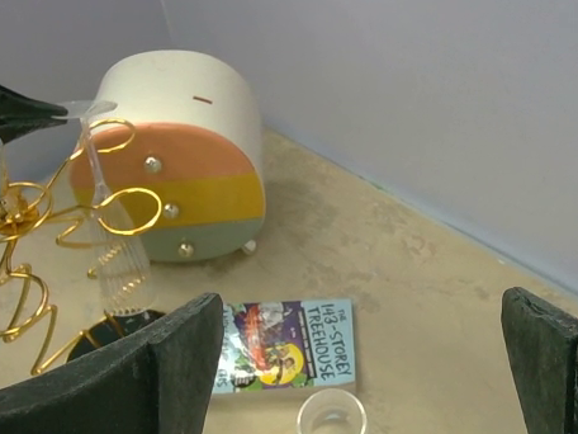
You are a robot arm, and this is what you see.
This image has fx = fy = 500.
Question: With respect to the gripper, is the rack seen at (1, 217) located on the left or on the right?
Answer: left

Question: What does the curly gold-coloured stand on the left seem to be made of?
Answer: Metal wire

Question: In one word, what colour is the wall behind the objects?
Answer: Grey

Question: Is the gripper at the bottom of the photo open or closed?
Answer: It's open

